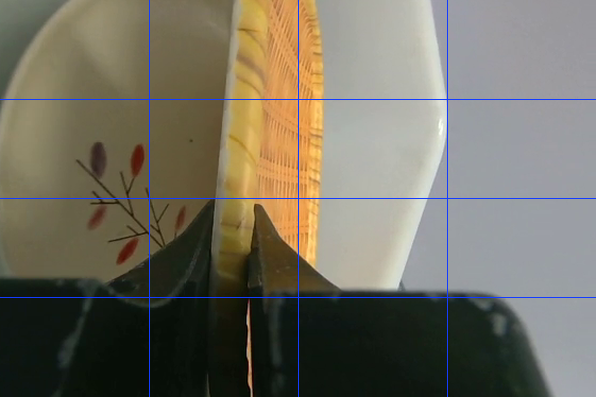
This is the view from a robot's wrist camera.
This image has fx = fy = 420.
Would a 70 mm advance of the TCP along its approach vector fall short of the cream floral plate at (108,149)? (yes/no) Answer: no
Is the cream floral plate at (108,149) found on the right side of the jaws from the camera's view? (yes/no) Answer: no
